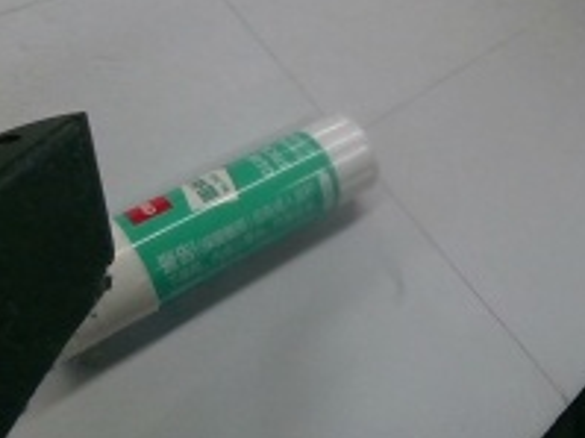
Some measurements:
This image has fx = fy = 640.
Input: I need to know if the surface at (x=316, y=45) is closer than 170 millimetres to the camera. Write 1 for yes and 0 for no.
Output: 0
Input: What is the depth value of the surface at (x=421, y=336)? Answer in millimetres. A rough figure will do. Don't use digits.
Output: One hundred eighty-four millimetres
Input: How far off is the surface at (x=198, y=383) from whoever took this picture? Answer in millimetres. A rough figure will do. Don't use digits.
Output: One hundred sixty-nine millimetres
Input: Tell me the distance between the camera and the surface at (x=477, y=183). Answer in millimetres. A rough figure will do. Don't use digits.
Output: Two hundred eleven millimetres
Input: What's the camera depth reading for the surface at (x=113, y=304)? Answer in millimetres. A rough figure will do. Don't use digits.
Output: One hundred fifty-five millimetres
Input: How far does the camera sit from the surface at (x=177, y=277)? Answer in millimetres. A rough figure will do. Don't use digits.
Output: One hundred sixty-one millimetres
